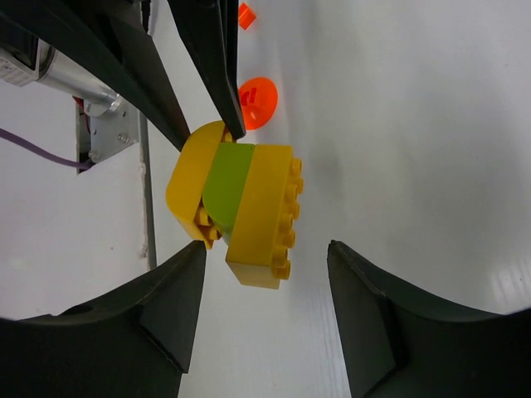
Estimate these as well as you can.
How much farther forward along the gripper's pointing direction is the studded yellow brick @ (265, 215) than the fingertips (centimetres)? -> around 0.7 cm
